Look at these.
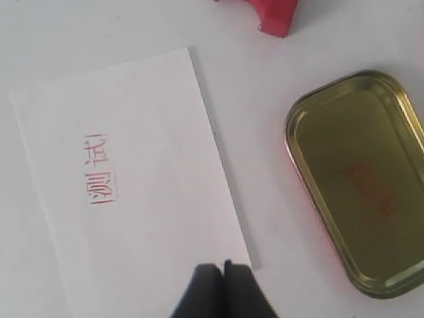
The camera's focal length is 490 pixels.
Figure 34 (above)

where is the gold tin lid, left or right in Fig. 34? right
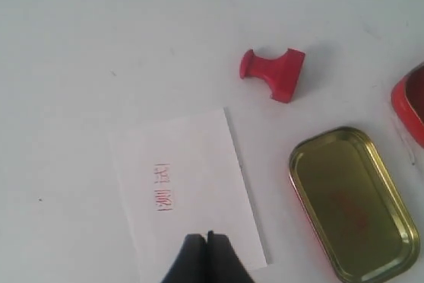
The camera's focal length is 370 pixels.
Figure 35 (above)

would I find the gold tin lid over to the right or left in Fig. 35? right
